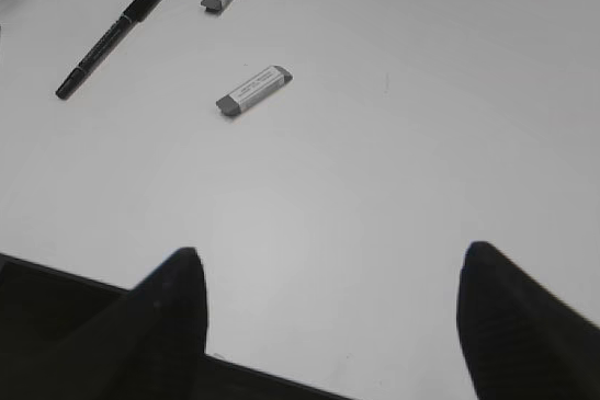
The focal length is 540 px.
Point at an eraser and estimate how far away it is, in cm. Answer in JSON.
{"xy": [263, 84], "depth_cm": 41.7}
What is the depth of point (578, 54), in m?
0.442
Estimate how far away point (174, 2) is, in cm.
48.1
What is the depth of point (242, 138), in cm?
40.3
